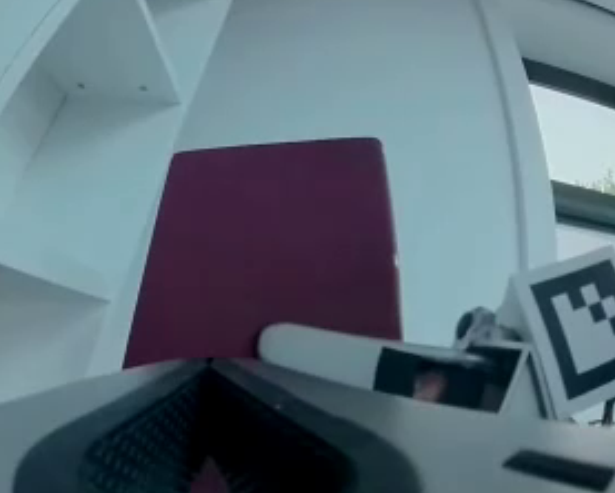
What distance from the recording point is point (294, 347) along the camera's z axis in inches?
6.48

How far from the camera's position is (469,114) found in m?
0.905

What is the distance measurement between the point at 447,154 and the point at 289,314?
0.813 m

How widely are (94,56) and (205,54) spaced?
211 mm

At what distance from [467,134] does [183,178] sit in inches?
34.67

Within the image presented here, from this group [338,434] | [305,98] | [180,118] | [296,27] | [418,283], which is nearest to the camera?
[338,434]

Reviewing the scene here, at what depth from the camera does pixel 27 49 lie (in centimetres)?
16.5

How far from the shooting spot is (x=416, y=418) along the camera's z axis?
0.078 m

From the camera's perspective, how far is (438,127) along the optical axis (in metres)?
0.882

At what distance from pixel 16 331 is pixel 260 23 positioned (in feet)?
3.645

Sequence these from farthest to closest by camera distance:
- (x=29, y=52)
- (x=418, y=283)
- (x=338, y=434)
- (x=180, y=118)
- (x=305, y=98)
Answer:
(x=305, y=98) > (x=418, y=283) > (x=180, y=118) > (x=29, y=52) > (x=338, y=434)

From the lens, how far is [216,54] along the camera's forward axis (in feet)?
3.028

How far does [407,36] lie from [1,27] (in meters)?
1.127

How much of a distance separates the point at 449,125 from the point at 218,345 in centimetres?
91.0

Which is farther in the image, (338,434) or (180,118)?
(180,118)

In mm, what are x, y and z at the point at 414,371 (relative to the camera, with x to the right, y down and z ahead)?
(47, 54, 147)

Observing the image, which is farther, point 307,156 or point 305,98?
point 305,98

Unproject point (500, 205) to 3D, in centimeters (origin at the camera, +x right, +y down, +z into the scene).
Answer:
(48.6, -9.0, 83.2)

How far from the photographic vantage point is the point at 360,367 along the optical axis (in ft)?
0.502

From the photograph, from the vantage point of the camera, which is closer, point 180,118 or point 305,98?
point 180,118

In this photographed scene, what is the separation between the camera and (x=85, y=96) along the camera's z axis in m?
0.449

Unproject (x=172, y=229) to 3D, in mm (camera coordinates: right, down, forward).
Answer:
(-89, -10, 209)

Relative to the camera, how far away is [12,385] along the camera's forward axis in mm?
342
